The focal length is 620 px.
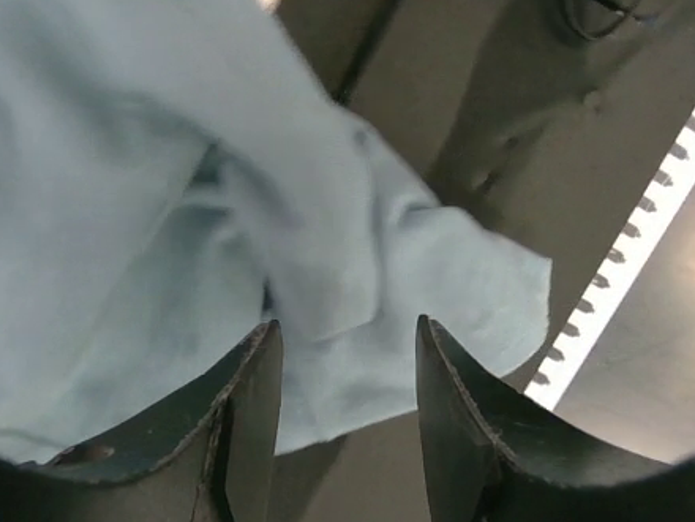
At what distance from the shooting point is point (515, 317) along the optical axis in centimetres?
20.9

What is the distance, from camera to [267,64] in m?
0.185

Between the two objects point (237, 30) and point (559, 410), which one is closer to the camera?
point (237, 30)

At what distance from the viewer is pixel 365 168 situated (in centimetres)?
19.3

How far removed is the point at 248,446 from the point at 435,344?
0.045 metres

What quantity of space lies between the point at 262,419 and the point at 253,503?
0.016 m

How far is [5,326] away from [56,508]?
0.169 m

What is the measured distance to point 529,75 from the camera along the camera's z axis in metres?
0.216

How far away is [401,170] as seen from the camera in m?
0.201

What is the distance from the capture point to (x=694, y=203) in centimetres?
23.1

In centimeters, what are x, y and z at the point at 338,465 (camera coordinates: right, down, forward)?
(-0.3, 7.9, 23.9)

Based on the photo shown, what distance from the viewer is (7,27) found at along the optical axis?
180mm

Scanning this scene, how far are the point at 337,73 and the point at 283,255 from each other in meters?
0.071

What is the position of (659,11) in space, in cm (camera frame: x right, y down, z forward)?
(10.8, -8.6, 21.1)

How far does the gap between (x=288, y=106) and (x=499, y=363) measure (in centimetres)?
11.1

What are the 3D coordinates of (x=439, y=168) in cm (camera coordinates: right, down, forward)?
(3.3, -3.3, 22.1)

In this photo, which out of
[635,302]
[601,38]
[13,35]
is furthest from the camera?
[635,302]

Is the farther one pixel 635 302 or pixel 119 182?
pixel 635 302

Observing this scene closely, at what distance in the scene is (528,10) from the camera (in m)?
0.212

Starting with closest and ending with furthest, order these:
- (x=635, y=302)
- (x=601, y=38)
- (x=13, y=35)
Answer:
(x=13, y=35) < (x=601, y=38) < (x=635, y=302)

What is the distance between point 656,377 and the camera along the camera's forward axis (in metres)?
0.244

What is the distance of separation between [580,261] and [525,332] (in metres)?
0.040

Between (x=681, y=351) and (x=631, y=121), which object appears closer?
(x=631, y=121)
